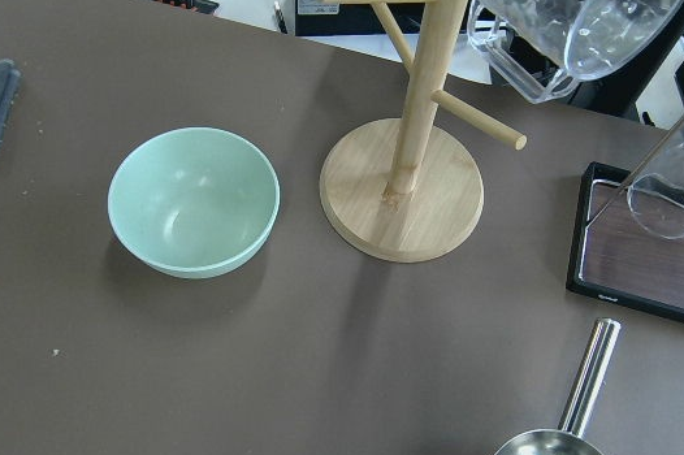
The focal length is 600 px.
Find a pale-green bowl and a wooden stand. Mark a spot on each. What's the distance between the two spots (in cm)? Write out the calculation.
Pale-green bowl: at (194, 195), depth ≈ 52.5 cm
Wooden stand: at (402, 194), depth ≈ 54.0 cm
Difference across the image ≈ 18.3 cm
Depth difference = 54.0 - 52.5 = 1.5 cm
Total distance = √(difference across the image² + depth difference²) = √(18.3² + 1.5²) = 18.4 cm
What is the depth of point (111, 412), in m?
0.46
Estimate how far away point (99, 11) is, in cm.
62.9
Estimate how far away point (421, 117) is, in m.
0.45
